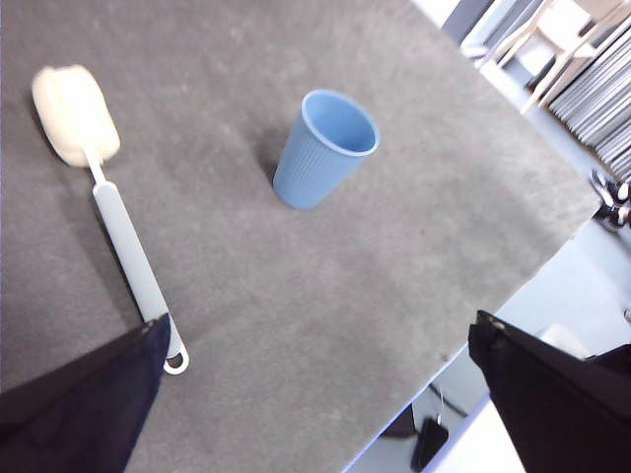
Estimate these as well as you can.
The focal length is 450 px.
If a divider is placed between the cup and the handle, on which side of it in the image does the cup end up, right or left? right
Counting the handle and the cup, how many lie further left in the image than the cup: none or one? one
